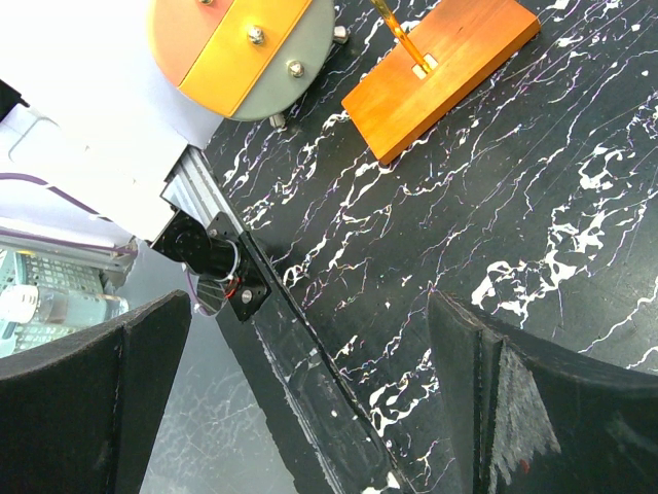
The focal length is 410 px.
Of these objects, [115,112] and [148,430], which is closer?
[148,430]

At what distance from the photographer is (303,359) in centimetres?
50.4

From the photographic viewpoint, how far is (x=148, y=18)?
441 mm

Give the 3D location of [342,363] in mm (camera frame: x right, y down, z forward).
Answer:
(15, 130, 466)

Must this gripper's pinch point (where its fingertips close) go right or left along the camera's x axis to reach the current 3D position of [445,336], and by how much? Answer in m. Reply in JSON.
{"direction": "right", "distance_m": 0.045}

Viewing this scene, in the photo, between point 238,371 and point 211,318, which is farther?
point 211,318

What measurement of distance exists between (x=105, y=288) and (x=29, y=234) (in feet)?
0.664

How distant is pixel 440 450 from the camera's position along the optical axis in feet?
1.237

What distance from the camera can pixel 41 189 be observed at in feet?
2.353

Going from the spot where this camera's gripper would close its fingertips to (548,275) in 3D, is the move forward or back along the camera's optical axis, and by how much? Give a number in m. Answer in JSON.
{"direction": "forward", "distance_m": 0.206}

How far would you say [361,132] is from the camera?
19.86 inches

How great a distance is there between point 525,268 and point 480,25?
10.58 inches

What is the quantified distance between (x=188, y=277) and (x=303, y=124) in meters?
0.327

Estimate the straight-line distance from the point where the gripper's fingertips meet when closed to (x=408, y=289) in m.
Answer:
0.303

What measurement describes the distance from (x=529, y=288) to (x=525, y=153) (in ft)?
0.437

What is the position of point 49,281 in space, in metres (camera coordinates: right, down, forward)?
(-0.546, 0.060, 0.781)

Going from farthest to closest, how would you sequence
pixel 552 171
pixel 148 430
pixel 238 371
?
pixel 238 371 > pixel 552 171 > pixel 148 430

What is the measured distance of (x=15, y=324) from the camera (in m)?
0.734

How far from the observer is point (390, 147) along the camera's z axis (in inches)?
18.60

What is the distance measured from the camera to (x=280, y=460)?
0.488 m

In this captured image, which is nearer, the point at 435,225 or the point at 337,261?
the point at 435,225

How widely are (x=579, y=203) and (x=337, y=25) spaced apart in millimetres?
451

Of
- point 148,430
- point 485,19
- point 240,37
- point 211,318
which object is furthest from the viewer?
point 211,318

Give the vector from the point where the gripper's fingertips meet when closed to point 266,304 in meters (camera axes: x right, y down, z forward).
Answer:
(-0.080, 0.058, 0.419)

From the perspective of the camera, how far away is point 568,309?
1.117ft

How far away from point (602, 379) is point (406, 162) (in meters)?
0.435

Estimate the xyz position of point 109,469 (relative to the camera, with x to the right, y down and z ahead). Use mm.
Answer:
(-50, 50, 91)
